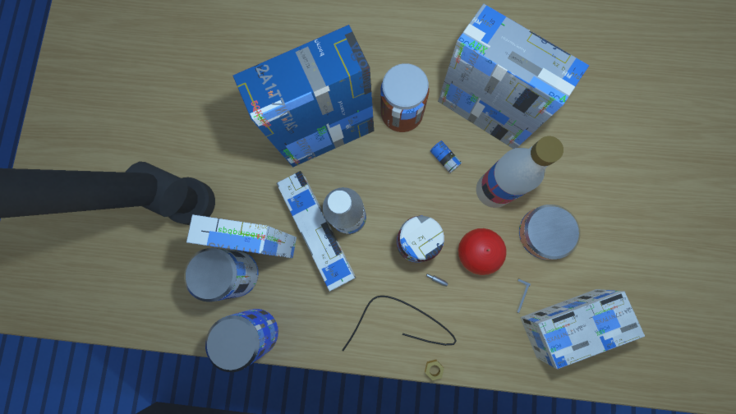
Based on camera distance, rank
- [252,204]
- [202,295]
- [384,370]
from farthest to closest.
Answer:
[252,204] > [384,370] > [202,295]

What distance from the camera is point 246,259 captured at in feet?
2.097

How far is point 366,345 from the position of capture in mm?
654

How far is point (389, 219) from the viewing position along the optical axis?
68.3cm

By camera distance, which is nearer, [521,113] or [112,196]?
[112,196]

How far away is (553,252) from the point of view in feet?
2.068

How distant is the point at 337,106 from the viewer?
0.548m

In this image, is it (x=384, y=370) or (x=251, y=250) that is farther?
(x=384, y=370)

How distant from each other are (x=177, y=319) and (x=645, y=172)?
0.800 meters

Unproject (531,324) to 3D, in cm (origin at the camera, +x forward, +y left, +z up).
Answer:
(60.4, -23.9, -17.2)

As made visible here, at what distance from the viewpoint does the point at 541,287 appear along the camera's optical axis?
0.657 meters

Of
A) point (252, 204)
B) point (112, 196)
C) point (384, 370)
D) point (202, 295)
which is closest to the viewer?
point (112, 196)

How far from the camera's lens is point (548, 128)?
0.696 m

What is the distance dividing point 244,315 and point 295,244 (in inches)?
5.74

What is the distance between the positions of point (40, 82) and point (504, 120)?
31.85 inches

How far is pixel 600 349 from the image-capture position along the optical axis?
0.565 metres

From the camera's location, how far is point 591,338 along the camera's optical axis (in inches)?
22.36

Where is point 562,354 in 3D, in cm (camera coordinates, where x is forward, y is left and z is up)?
(56.6, -26.6, -20.2)

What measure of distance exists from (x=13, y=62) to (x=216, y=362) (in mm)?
1614

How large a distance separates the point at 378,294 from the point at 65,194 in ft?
1.424

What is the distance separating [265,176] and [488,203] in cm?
37.1

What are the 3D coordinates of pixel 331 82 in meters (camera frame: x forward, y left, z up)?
(0.483, 0.043, 0.145)

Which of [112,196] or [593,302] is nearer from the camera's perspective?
[112,196]
